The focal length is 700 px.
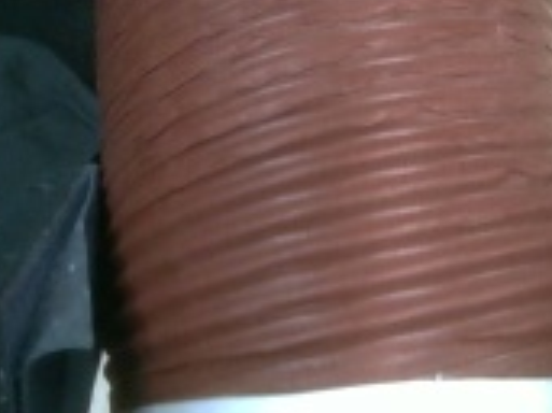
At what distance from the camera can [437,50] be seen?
0.257 ft

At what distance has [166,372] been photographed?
0.083 metres

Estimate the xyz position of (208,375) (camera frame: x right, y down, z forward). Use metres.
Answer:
(-0.008, 0.019, 0.079)

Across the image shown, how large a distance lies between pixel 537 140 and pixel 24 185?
10.48 inches

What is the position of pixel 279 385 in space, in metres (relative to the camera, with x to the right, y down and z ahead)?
(0.000, 0.019, 0.075)

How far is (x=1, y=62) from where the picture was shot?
0.349 m

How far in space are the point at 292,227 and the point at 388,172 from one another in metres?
0.012

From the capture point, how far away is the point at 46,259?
0.080m

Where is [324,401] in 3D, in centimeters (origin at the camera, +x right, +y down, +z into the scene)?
(0.5, 2.0, 7.4)

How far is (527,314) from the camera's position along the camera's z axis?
0.260 feet

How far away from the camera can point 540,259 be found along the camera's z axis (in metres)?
0.081

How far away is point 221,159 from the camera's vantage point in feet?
0.261

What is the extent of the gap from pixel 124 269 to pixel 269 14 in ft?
0.120

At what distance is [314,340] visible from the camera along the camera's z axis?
75 mm

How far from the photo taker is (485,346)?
0.251 feet

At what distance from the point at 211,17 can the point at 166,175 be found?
19 mm

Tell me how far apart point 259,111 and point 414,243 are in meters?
0.022
